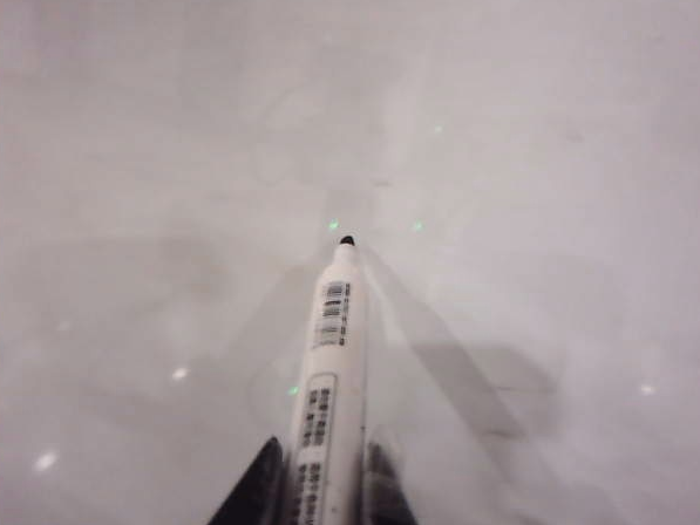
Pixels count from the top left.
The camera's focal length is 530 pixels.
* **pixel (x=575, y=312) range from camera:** 16 cm
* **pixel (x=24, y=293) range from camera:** 25 cm
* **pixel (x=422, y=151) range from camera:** 16 cm
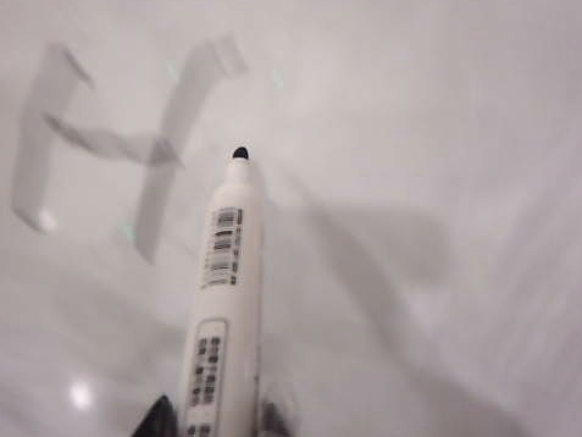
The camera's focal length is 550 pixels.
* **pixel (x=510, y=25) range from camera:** 15 cm
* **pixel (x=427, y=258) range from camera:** 18 cm
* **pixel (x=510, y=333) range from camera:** 18 cm
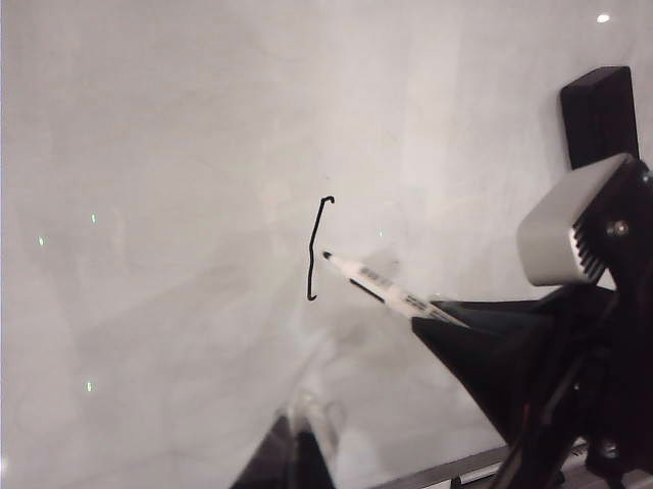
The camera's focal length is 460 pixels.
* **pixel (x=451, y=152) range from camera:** 35 cm
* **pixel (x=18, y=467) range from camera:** 28 cm
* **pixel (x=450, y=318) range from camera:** 26 cm
